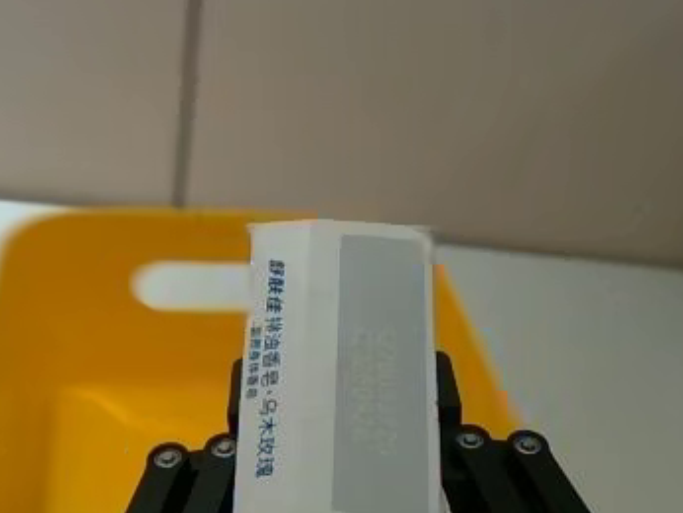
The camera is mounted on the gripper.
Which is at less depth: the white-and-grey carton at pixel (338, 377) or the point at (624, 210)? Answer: the white-and-grey carton at pixel (338, 377)
